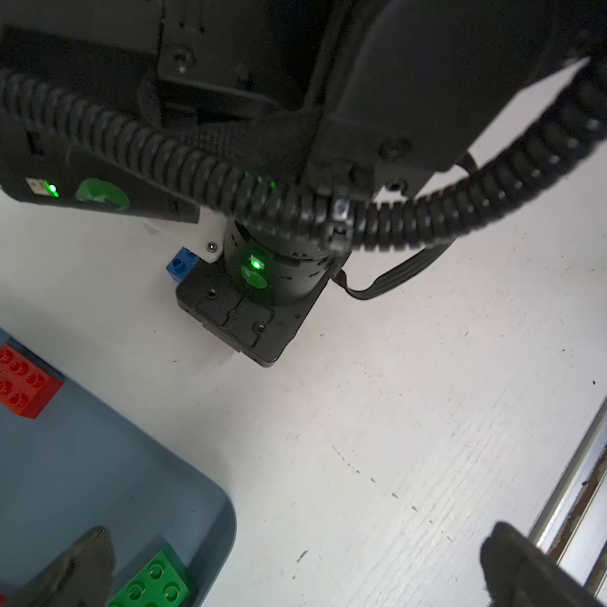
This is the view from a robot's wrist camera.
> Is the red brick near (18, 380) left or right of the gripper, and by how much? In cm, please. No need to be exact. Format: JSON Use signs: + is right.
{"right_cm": -21}
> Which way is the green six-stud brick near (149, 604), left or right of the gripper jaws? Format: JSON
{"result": "left"}
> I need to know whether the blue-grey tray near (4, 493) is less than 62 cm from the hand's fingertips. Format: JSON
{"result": true}
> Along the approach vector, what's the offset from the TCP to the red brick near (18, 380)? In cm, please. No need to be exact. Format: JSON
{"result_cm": 17}
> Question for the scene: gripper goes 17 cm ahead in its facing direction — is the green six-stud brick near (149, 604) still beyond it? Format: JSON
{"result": false}
